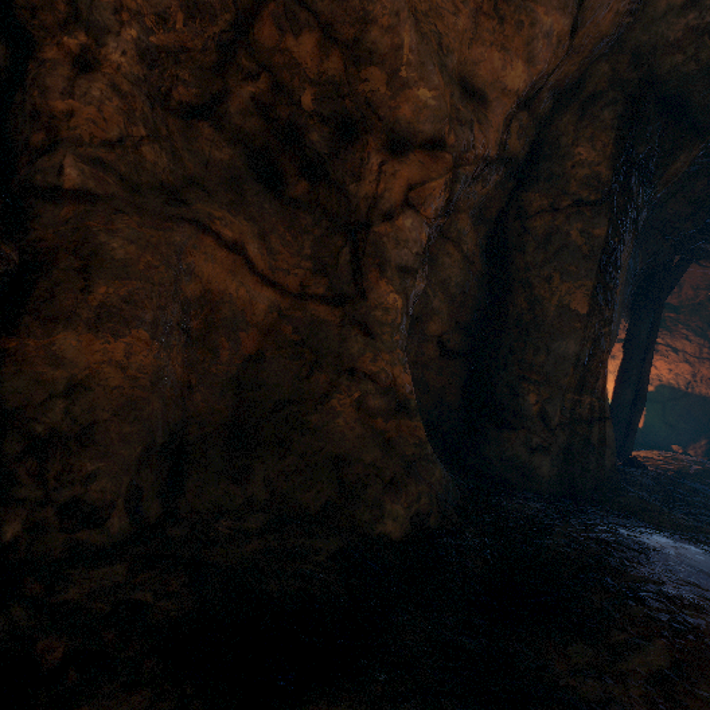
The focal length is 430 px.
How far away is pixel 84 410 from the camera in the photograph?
1767 millimetres

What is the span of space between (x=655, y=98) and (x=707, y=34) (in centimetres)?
72

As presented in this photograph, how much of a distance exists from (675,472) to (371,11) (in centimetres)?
916

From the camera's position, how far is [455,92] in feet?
10.6

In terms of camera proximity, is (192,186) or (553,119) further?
(553,119)

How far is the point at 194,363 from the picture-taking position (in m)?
2.61

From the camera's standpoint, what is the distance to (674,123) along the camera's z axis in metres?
4.86

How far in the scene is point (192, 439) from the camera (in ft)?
8.31

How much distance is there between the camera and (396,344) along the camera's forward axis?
10.3ft

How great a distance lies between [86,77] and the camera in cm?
235

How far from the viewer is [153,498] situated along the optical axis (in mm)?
2093

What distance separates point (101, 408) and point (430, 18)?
11.2ft

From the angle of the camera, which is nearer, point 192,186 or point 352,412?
point 352,412

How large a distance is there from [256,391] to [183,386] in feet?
1.59

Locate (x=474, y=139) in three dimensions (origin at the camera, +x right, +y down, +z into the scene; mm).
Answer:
(961, -1752, 3420)

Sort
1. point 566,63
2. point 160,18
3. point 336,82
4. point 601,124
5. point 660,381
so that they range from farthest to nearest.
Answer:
point 660,381 > point 601,124 > point 566,63 > point 336,82 > point 160,18

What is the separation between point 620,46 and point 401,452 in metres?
4.76

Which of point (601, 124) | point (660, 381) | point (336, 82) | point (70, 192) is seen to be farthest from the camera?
point (660, 381)

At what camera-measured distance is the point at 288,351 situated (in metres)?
3.00

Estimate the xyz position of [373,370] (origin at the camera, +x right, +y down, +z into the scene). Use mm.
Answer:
(118, 99, 2861)

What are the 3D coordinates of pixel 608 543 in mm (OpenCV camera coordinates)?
(1670, 1243, 2863)

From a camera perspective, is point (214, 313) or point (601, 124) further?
point (601, 124)

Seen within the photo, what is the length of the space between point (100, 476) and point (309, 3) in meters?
2.93
